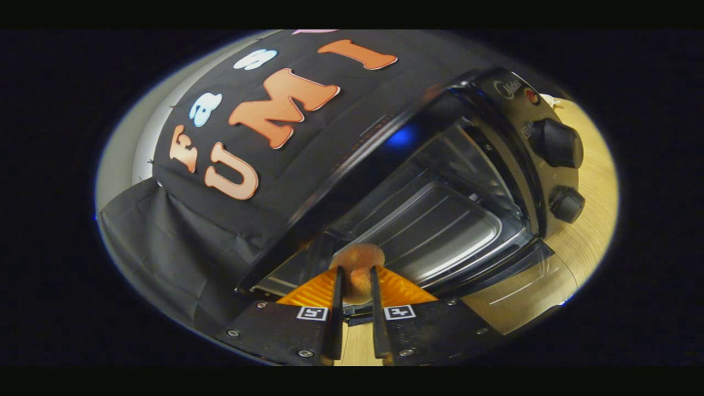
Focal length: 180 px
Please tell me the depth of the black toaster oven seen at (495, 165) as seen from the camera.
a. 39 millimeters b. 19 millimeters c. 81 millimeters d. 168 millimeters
c
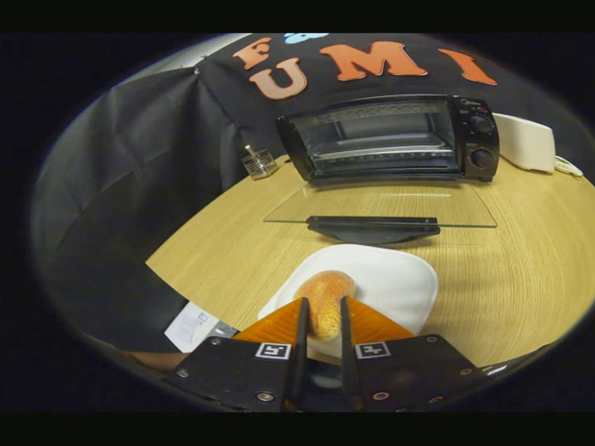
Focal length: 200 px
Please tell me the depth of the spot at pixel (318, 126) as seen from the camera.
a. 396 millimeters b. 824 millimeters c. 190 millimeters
a
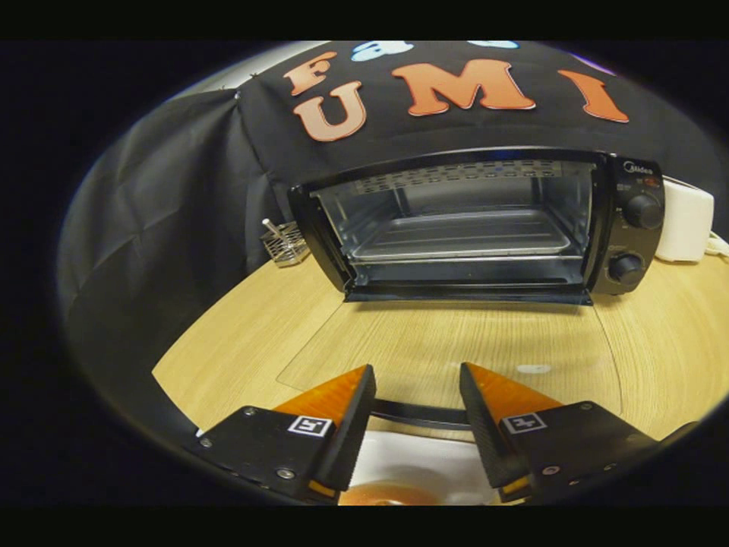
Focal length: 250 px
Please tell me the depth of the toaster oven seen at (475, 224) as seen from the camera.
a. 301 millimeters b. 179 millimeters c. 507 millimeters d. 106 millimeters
a
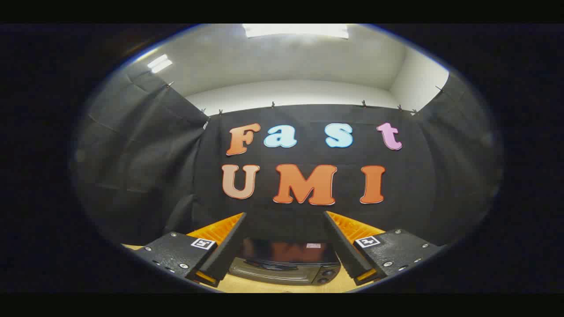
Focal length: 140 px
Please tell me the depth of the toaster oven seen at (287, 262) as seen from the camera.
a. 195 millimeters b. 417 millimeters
b
